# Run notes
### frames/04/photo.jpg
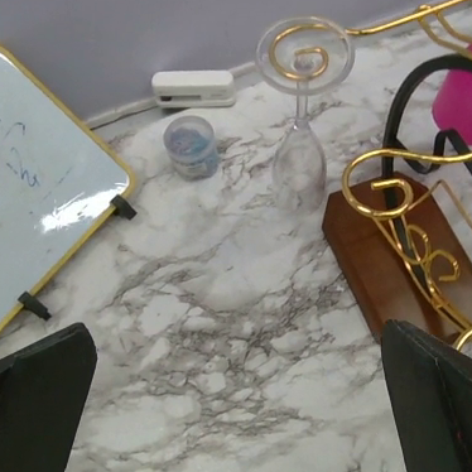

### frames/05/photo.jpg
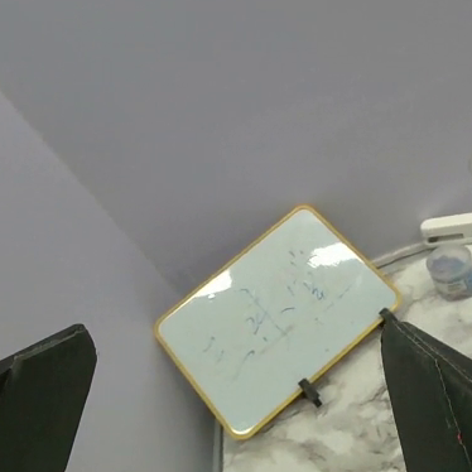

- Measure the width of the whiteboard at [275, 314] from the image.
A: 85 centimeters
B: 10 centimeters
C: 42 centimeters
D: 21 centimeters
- D
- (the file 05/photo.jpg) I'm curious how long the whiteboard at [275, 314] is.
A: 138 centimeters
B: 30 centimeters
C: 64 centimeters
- B
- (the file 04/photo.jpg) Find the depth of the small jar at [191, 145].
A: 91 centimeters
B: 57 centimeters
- B
